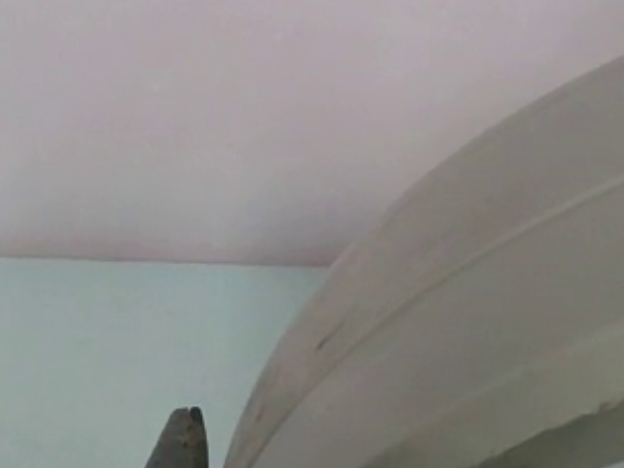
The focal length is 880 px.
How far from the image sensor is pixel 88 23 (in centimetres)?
54.9

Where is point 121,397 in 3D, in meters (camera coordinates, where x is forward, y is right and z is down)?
(0.554, -0.123, 0.106)

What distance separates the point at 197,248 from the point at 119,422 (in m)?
0.16

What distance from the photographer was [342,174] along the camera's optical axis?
0.61m

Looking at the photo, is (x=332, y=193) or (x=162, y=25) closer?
(x=162, y=25)

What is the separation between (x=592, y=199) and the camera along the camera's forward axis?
6.8 cm

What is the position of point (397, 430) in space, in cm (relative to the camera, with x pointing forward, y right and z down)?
(6.7, 0.7, 1.5)

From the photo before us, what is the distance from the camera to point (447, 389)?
66 mm

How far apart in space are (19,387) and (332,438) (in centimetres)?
53.1

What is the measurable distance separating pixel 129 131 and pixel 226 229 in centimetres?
10.1

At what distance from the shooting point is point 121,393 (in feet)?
1.83

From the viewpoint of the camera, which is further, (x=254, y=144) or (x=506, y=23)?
(x=254, y=144)

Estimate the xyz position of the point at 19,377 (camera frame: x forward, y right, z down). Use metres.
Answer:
(0.566, -0.195, 0.095)

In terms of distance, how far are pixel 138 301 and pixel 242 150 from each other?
13.2cm

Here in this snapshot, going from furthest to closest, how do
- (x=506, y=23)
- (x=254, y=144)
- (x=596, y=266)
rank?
(x=254, y=144), (x=506, y=23), (x=596, y=266)

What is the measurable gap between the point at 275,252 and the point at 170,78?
0.16 meters

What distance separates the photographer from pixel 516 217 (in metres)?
0.07

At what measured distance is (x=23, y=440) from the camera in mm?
526

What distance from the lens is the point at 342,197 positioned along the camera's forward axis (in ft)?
2.05

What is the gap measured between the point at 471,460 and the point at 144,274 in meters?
0.59

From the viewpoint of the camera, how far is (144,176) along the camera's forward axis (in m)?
0.62

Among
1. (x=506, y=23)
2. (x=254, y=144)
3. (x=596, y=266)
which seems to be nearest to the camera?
(x=596, y=266)

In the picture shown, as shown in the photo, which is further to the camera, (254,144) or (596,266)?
(254,144)
